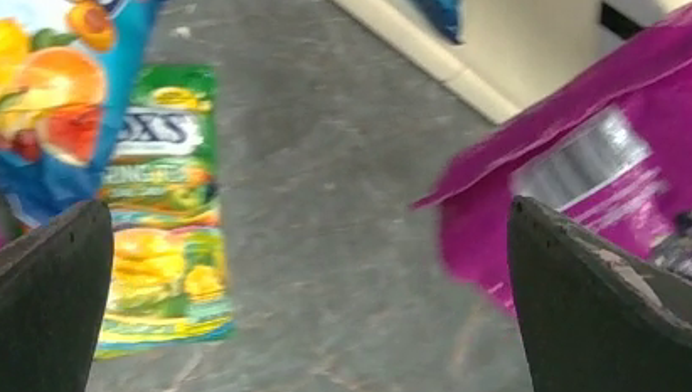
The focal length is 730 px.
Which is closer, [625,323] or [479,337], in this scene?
[625,323]

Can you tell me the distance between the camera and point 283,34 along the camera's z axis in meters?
0.523

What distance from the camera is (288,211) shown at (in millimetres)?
513

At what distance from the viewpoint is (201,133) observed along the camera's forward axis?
1.463 feet

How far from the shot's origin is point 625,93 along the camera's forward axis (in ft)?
0.773

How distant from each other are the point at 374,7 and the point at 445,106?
0.131m

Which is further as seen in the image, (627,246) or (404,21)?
(404,21)

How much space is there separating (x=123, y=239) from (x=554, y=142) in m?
0.238

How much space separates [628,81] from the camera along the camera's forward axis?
23.6 cm

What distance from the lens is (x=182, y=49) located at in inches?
18.04

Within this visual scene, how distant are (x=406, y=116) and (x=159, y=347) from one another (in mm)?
289

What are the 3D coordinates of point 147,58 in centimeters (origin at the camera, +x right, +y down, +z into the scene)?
(-12.3, -8.5, 44.0)

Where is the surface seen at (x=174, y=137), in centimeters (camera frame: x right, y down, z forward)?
(-10.2, -3.5, 42.7)

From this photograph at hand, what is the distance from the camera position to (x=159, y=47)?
0.446m

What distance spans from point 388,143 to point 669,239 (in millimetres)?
361

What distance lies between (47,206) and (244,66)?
0.610 feet

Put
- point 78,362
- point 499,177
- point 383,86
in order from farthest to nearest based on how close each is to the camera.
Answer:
point 383,86
point 499,177
point 78,362

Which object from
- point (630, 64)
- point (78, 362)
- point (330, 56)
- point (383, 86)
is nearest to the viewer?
point (78, 362)

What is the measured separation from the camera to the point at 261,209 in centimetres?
49.6

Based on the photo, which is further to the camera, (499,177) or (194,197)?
(194,197)

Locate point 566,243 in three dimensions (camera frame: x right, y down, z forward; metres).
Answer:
(0.035, 0.007, 0.118)

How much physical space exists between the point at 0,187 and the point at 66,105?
51mm

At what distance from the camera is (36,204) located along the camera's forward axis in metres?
0.349
